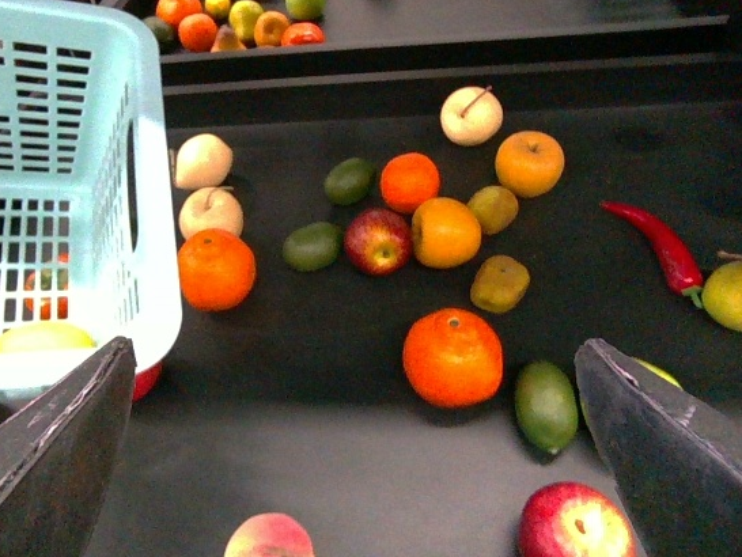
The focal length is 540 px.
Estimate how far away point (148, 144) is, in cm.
35.4
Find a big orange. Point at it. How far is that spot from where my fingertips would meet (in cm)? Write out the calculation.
Where the fingertips would meet: at (349, 359), depth ~ 10.0 cm
Big orange: at (453, 352), depth ~ 49.4 cm
Ahead = object depth - fingertip depth = 49.4 - 10.0 = 39.4 cm
Right of the fingertips ~ 12.5 cm
Down from the fingertips ~ 8.2 cm
Distance = sqrt(ahead**2 + right**2 + down**2) = sqrt(39.4**2 + 12.5**2 + 8.2**2) = 42.1 cm
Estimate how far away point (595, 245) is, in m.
0.654
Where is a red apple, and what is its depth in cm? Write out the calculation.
Location: (378, 238)
Opposite edges: (344, 241), (411, 241)
Size in pixels = 411 - 344 = 67 px
Actual size ~ 7.7 cm
Distance = focal length * actual size / size in pixels = 540 * 7.7 / 67 = 62.1 cm
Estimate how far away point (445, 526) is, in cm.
47.0
